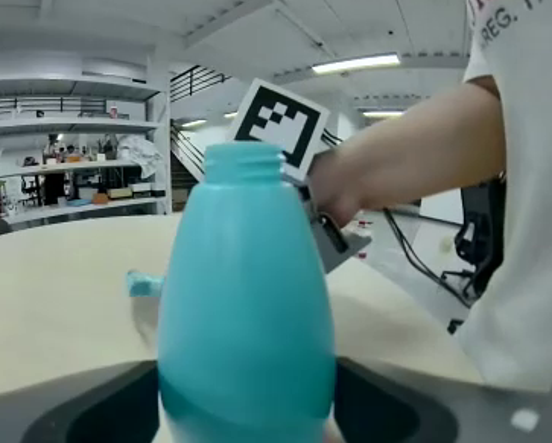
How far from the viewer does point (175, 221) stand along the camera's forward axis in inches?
24.40

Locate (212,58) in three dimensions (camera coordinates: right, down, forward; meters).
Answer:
(-0.941, -2.661, 3.268)

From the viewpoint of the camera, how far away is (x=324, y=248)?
0.21 meters

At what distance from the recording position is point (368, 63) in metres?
2.68

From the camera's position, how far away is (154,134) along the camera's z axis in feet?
8.72

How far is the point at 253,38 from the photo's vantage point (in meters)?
2.94

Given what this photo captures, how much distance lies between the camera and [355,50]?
10.207 ft

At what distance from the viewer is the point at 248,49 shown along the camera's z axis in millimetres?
3266

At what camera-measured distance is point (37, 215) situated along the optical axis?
1415 millimetres

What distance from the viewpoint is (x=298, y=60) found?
142.60 inches
